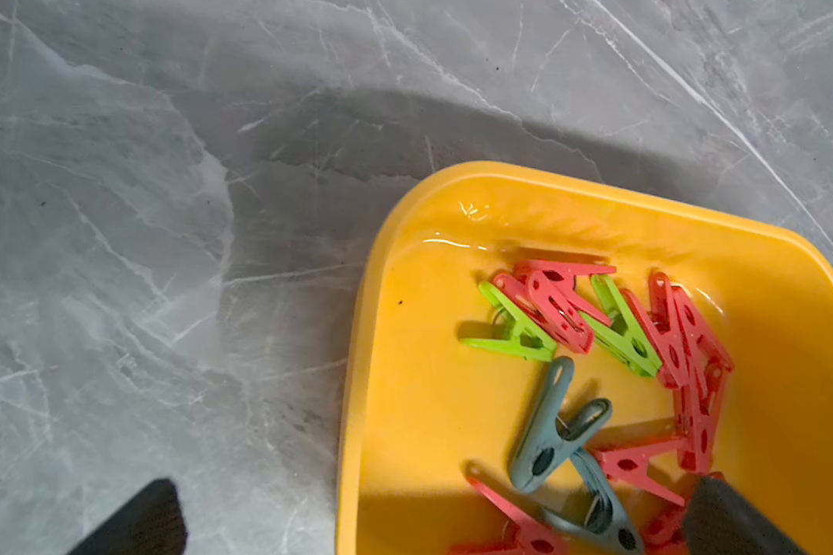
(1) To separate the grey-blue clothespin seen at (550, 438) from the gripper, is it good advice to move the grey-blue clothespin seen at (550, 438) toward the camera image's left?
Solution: no
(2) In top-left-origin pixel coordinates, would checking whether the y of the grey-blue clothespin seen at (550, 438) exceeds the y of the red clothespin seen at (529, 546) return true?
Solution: no
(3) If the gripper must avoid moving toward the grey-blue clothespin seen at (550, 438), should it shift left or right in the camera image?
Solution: left
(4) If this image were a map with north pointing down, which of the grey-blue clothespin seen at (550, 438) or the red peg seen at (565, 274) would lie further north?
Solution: the grey-blue clothespin
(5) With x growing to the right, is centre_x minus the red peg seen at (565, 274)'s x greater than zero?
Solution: no
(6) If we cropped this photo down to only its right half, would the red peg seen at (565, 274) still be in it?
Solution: yes
